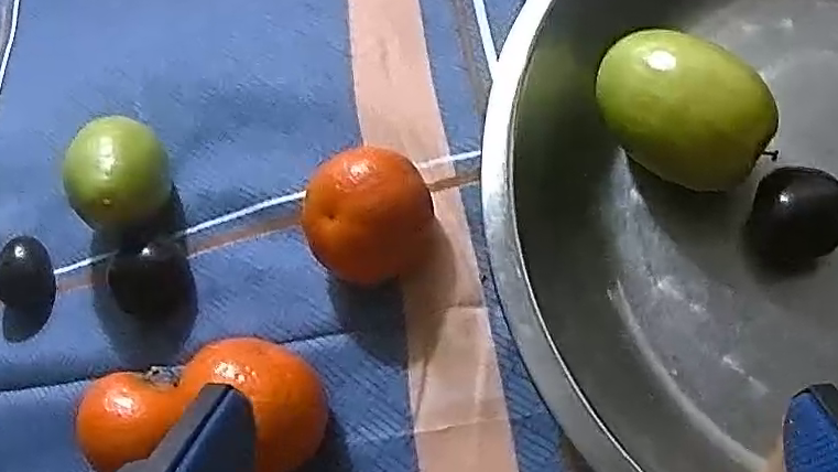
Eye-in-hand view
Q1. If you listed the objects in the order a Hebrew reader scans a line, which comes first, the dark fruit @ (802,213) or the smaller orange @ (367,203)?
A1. The dark fruit.

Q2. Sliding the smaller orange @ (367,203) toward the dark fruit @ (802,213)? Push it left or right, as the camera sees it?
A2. Right.

